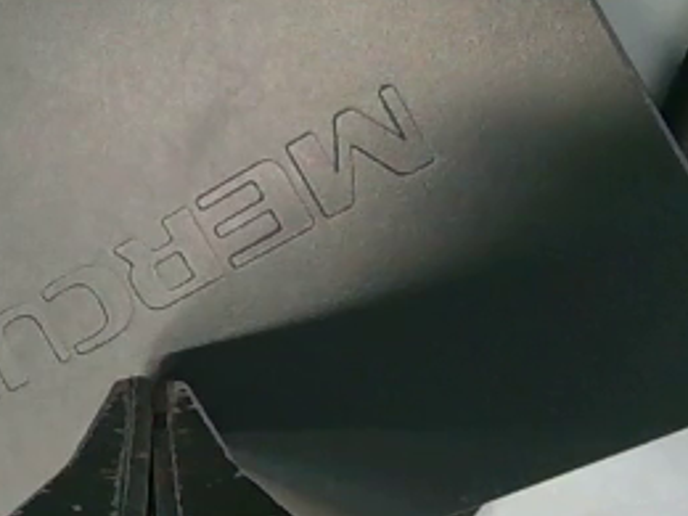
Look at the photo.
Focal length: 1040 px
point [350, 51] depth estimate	13.7 cm
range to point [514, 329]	14.1 cm
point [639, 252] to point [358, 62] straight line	4.2 cm
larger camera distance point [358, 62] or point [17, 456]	point [17, 456]
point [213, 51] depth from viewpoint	14.1 cm
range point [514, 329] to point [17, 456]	8.1 cm
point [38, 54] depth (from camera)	14.7 cm
